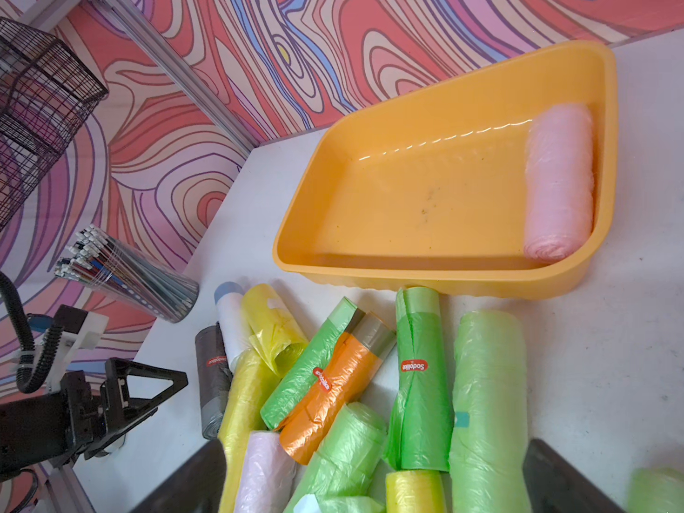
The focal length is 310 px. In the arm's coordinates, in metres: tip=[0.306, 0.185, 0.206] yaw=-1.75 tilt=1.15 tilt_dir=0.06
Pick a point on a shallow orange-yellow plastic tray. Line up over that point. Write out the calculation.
Shallow orange-yellow plastic tray: pixel (425, 203)
Where the gripper would land: (482, 491)
Gap right in the picture ≈ -0.021 m
Gap up in the picture ≈ 0.295 m
Picture right, in the arm's axes = (cos(yaw), sin(yaw)) = (cos(-1.75), sin(-1.75)) = (-0.178, -0.984)
Picture up, in the arm's axes = (-sin(yaw), cos(yaw)) = (0.984, -0.178)
Move = gap right × picture right + gap up × picture up = -0.021 × (-0.178, -0.984) + 0.295 × (0.984, -0.178) = (0.294, -0.032) m
Goal = tip + move = (0.306, 0.185) + (0.294, -0.032) = (0.600, 0.153) m
Distance to move = √(0.294² + (-0.032)²) = 0.296 m
Lined up before the move (within 0.02 m)? 0.296 ≥ 0.02, so no
